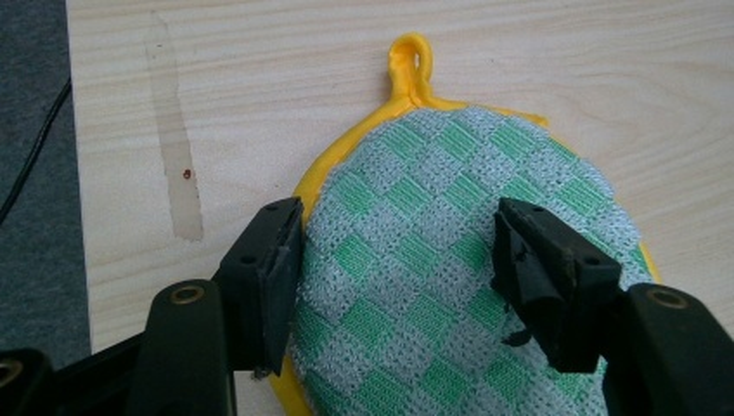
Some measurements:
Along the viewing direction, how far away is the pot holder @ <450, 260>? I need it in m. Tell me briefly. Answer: Depth: 0.097 meters.
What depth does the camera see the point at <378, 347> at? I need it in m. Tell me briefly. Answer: About 0.090 meters from the camera.
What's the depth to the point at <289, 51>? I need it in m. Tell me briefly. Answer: About 0.143 meters.
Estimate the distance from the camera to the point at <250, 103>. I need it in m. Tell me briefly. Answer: Estimated at 0.137 meters.
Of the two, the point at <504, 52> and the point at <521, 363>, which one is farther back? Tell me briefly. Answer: The point at <504, 52> is farther.
